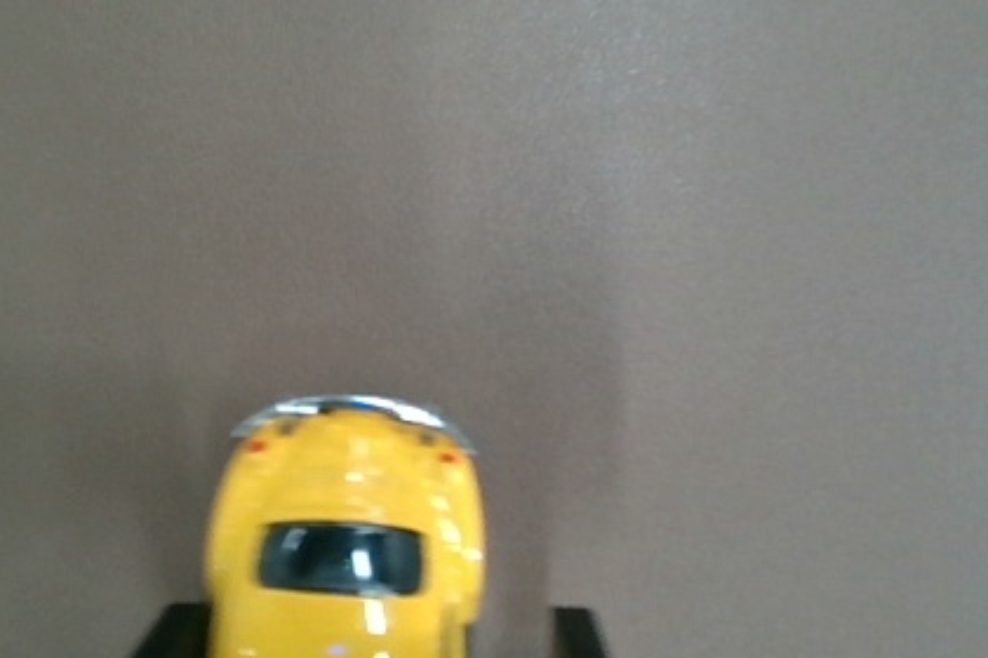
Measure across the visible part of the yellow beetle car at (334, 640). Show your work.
Real size ≈ 3.7 cm
Opposite edges: (212, 634), (465, 648)
Size in the image = √((465 - 212)² + (648 - 634)²) = 253 px
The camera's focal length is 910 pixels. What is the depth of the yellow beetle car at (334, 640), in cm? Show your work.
Distance from the camera = focal length × real size / size in the image = 910 × 3.7 / 253 = 13.3 cm
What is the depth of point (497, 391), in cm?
17.1
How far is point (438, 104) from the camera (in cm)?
17.1
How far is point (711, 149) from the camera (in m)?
0.17
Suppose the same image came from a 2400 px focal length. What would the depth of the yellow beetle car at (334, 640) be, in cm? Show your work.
Distance from the camera = focal length × real size / size in the image = 2400 × 3.7 / 253 = 35.1 cm
